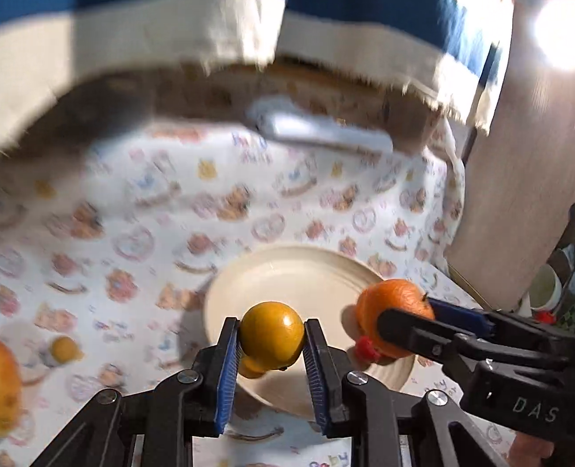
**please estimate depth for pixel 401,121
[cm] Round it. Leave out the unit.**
32

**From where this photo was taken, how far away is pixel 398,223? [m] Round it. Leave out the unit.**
0.35

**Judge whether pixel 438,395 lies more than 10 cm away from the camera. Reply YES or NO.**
NO

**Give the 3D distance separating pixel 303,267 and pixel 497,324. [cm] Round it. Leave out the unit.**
21

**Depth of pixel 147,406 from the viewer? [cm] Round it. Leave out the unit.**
6

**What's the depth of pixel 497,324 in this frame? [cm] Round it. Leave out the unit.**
13

